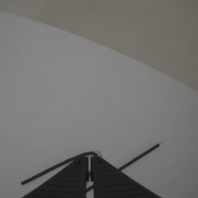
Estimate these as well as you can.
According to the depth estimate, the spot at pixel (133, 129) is 23 cm from the camera.
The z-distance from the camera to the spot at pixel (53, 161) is 21 cm.
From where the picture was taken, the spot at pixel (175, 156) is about 24 cm away.
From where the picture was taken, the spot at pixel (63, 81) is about 23 cm away.
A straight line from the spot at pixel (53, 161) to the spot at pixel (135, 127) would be 13 cm long.
